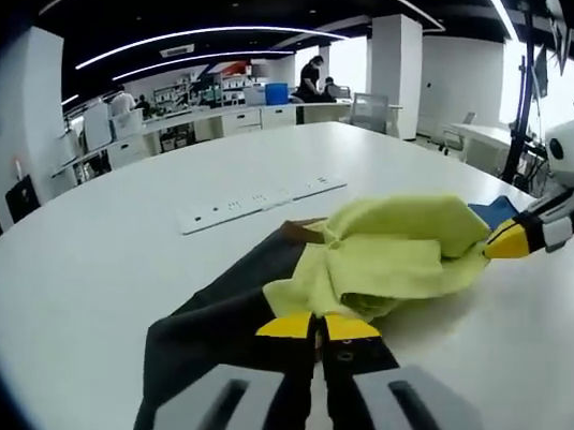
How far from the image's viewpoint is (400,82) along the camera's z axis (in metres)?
3.266

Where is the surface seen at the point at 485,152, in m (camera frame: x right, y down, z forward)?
(1.855, -0.618, 1.471)

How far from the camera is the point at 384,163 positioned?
0.496m

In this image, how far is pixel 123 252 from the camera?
0.268m

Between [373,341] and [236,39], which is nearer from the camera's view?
[373,341]

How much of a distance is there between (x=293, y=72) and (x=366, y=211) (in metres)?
7.087

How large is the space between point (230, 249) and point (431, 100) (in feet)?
17.994

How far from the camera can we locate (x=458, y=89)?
10.342ft

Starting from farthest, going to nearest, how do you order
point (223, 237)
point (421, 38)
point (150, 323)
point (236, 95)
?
point (236, 95)
point (421, 38)
point (223, 237)
point (150, 323)

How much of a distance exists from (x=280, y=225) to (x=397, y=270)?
182 mm

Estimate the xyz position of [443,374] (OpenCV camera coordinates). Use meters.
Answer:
(0.113, 0.122, 0.107)

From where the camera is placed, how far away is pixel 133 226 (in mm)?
325

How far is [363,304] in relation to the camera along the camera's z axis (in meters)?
0.137

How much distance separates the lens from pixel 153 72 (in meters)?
4.701

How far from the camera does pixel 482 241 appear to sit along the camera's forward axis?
0.508 feet

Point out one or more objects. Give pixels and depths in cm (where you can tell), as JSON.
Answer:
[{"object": "white strip", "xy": [256, 198], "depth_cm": 36.9}, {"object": "white counter", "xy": [101, 256]}, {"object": "garment", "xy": [391, 256], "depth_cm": 15.7}]

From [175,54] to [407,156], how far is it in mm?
6749

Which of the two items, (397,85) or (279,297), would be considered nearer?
(279,297)
